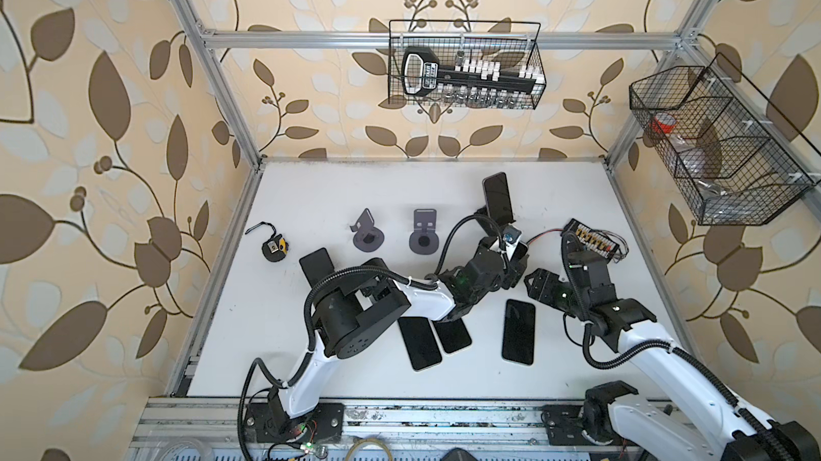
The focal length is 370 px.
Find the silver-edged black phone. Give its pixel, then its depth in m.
(454, 335), 0.855 m
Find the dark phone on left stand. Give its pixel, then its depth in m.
(417, 331), 0.867 m
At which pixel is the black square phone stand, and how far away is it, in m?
(317, 265), 0.881 m
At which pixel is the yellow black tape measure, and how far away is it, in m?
(279, 246), 0.988 m
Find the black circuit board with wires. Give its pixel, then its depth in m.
(609, 242), 1.012 m
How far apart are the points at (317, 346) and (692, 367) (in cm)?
51.4
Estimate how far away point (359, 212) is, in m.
0.98
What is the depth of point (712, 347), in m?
0.85
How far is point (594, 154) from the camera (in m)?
1.26
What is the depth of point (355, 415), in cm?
76.7
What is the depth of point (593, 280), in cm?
64.2
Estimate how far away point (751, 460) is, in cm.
38.8
